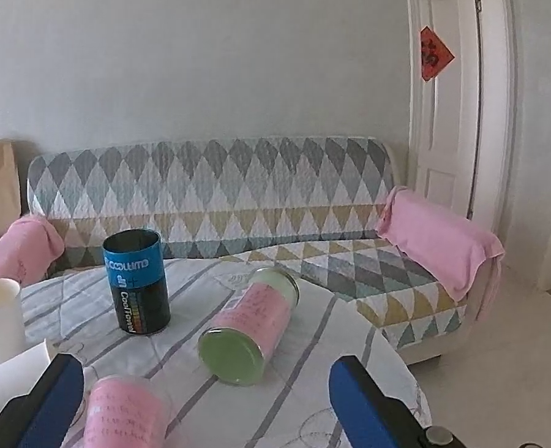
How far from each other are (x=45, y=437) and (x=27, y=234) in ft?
4.204

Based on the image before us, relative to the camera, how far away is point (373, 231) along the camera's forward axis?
166.8cm

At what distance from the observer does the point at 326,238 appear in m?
1.608

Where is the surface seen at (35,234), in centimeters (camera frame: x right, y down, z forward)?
(-82.4, 2.1, 111.6)

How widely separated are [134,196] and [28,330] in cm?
104.5

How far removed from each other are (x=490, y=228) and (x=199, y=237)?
6.850 ft

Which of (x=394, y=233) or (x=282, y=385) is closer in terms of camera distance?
(x=282, y=385)

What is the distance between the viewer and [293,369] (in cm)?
35.5

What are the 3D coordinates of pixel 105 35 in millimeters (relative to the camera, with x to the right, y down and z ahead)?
(-660, -807, 1317)

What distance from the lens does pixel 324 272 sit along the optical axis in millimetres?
1339

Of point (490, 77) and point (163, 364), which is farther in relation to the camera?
point (490, 77)

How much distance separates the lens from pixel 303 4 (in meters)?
1.530

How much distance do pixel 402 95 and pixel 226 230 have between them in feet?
3.850

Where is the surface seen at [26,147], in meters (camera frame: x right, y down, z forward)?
(-1.042, -0.360, 1.339)

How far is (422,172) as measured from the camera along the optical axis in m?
2.559

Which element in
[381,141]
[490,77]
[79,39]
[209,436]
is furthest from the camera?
[490,77]

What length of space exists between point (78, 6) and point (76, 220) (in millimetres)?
927

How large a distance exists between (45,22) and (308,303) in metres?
1.557

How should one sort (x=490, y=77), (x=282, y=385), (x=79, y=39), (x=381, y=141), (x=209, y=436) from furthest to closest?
(x=490, y=77), (x=381, y=141), (x=79, y=39), (x=282, y=385), (x=209, y=436)

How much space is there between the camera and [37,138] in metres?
1.345

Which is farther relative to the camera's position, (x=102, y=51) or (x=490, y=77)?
(x=490, y=77)

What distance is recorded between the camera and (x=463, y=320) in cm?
124.4

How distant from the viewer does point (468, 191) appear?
2563 mm
